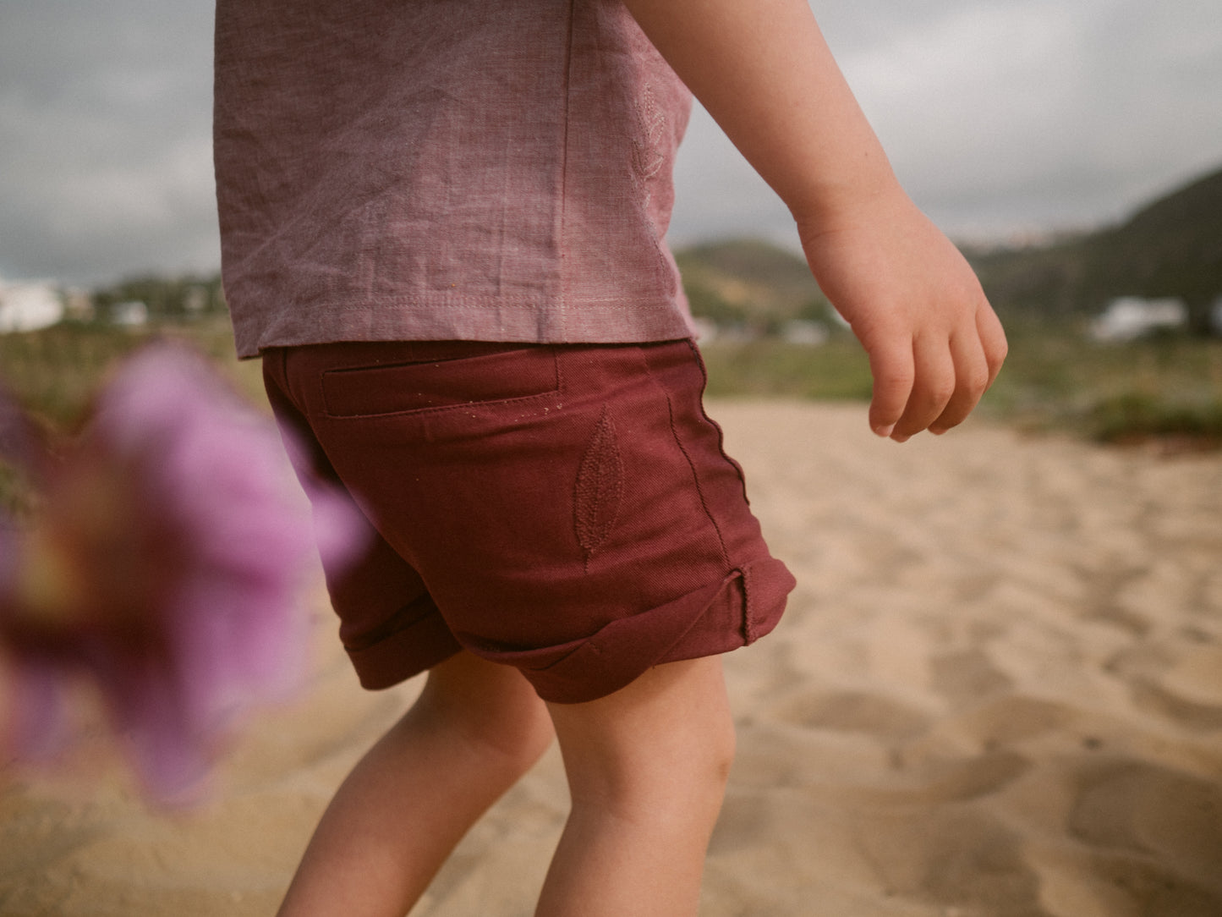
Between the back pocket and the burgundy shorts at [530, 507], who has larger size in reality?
The burgundy shorts.
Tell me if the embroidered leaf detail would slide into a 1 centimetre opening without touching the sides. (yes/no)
No.
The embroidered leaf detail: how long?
7.3 centimetres.
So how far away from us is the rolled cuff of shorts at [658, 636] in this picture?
49.8 centimetres.
